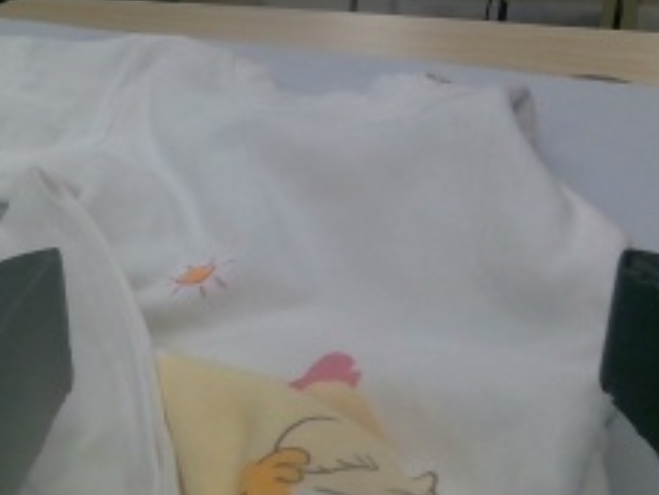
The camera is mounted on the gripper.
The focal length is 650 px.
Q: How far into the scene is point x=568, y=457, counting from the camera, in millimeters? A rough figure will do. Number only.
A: 111
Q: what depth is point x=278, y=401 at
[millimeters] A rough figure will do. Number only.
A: 149
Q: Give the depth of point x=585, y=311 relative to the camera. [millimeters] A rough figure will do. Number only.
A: 167
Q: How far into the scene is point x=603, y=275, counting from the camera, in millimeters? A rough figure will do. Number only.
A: 170
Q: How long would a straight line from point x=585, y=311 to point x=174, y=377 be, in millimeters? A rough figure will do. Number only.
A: 104
